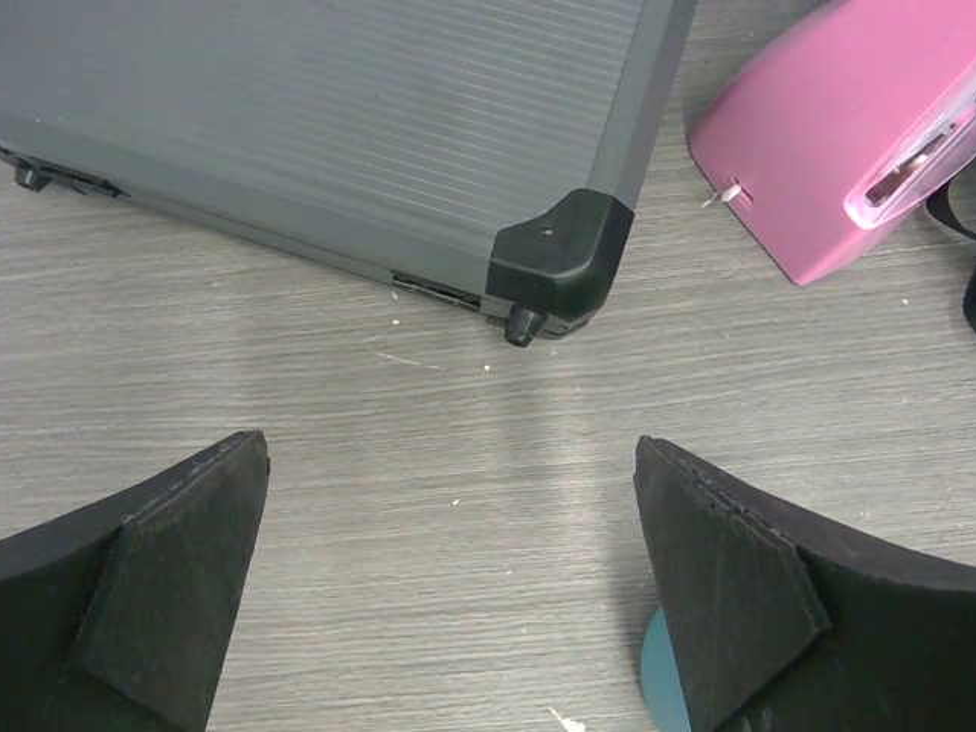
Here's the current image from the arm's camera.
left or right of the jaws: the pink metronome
Right
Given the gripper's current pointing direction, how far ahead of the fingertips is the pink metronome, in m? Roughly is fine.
0.15 m
